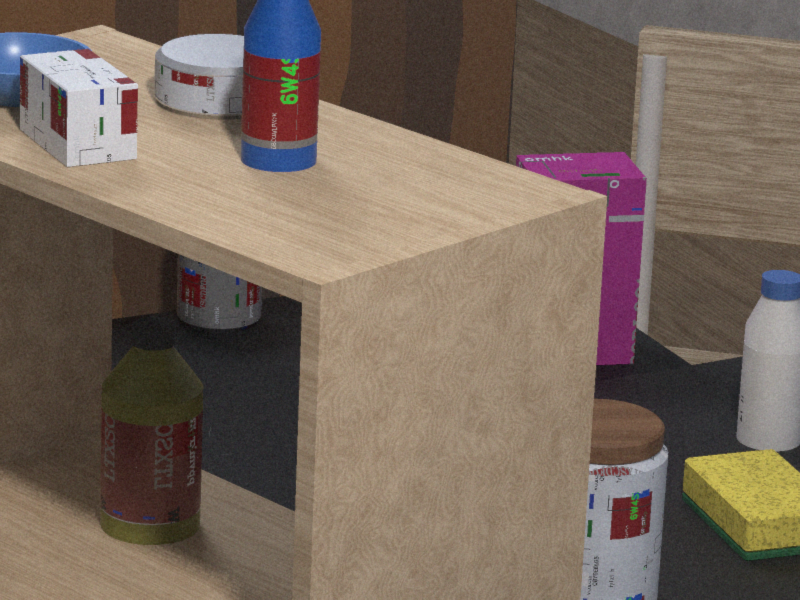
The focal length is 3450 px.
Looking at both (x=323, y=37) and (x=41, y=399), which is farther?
(x=323, y=37)

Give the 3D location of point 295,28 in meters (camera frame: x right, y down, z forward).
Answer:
(-0.064, -0.166, 2.107)

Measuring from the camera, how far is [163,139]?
2187 mm

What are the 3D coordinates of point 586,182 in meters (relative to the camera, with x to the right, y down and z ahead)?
(0.144, -0.091, 2.655)

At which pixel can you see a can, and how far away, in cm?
(201,76), 221.6 cm

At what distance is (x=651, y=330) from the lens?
542.2cm

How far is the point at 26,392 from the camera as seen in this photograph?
8.027ft

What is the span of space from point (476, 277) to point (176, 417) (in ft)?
1.097

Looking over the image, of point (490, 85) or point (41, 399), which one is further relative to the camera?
point (490, 85)

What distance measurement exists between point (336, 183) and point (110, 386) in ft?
0.914

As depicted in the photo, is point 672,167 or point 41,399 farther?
point 672,167

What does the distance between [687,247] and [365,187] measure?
371.3cm

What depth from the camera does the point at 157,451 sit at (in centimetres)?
230.7

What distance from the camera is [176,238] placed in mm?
2031

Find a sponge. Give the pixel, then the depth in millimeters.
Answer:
[747,501], 2394 millimeters

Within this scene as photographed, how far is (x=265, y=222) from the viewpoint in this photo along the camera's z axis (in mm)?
2047

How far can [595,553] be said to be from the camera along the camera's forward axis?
7.390ft

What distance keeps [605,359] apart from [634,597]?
18.28 inches

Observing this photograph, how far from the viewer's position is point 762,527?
93.43 inches
